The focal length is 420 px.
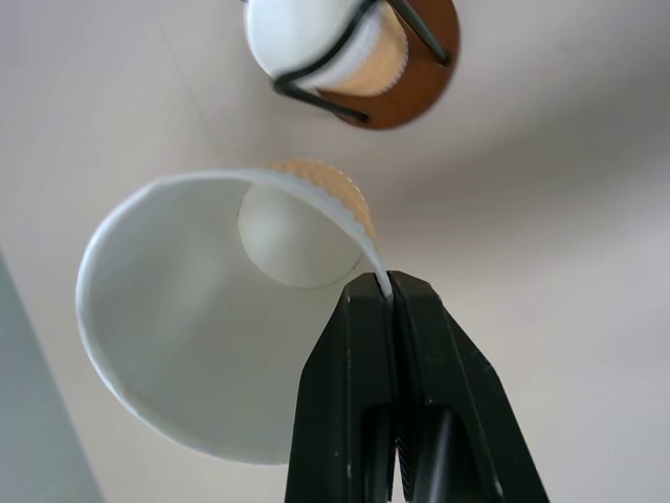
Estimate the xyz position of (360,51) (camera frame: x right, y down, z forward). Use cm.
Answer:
(1.2, -9.4, 18.9)

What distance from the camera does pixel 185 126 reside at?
36.6 cm

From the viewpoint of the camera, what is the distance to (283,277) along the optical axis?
6.48 inches

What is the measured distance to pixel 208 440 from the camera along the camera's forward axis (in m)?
0.090

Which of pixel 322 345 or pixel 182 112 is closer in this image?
pixel 322 345

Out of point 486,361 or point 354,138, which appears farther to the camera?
point 354,138

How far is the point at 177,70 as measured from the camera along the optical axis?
357 millimetres

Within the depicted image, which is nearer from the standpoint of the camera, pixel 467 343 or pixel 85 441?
pixel 467 343

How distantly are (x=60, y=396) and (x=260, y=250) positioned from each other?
21.77 inches

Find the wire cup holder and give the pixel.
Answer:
(408, 74)

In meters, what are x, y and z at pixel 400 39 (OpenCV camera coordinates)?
(0.037, -0.124, 0.235)

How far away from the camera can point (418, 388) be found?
6.1 centimetres

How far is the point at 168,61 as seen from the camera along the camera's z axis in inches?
14.16

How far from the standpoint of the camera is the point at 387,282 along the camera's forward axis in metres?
0.083

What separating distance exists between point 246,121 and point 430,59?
154mm

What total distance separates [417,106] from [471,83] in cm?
3.7

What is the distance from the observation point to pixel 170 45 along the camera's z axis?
355 millimetres
